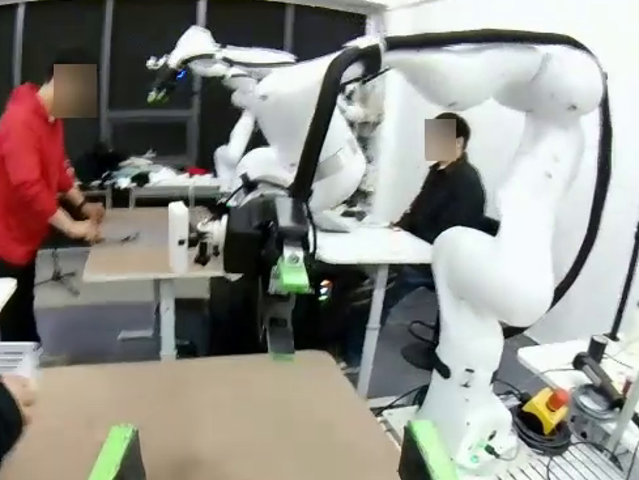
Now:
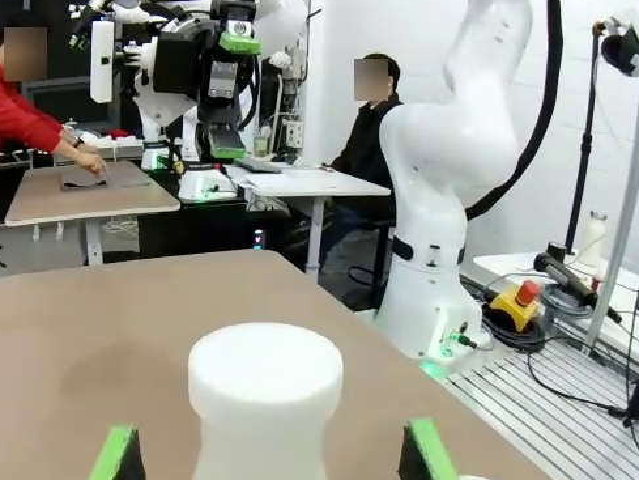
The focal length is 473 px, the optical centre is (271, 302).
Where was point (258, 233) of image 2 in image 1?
[324, 284]
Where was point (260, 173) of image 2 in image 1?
[329, 232]
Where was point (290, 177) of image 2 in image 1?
[357, 238]
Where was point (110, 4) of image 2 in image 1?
[188, 64]
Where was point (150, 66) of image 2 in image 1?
[221, 243]
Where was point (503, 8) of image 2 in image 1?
[556, 140]
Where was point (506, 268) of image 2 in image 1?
[547, 363]
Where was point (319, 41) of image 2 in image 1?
[393, 85]
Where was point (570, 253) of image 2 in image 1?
[617, 340]
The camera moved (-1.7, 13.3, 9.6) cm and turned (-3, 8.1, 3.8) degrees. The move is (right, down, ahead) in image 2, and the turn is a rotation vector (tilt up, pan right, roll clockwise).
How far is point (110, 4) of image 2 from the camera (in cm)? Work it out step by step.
Match in image 1: (188, 64)
Lens distortion: too large to triangulate
Depth ≈ 145.3 cm
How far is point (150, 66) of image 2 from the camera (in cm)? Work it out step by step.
Match in image 1: (221, 243)
Lens distortion: too large to triangulate
Depth ≈ 37.8 cm
